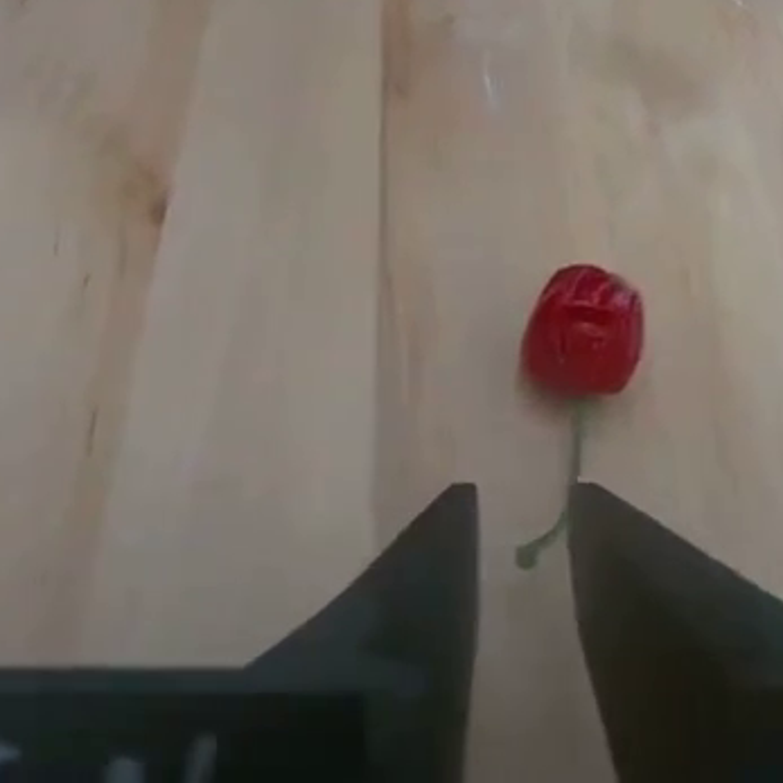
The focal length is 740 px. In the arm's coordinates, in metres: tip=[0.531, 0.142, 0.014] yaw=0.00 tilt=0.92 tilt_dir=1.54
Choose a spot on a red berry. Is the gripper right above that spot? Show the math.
Red berry: at (587, 321)
Going straight down, the gripper lands at: (520, 550)
Offset right in the image ~ 0.011 m
Offset up in the image ~ 0.037 m
Image right, in the arm's axes = (cos(yaw), sin(yaw)) = (cos(0.00), sin(0.00)) = (1.000, 0.000)
Image up, in the arm's axes = (-sin(yaw), cos(yaw)) = (0.000, 1.000)
Move = offset right * image right + offset up * image up = 0.011 * (1.000, 0.000) + 0.037 * (0.000, 1.000) = (0.011, 0.037) m
Target = tip + move = (0.531, 0.142) + (0.011, 0.037) = (0.542, 0.179) m
Length of the move = sqrt(0.011**2 + 0.037**2) = 0.039 m
Lined up (within 0.02 m)? 0.039 >= 0.02, so no
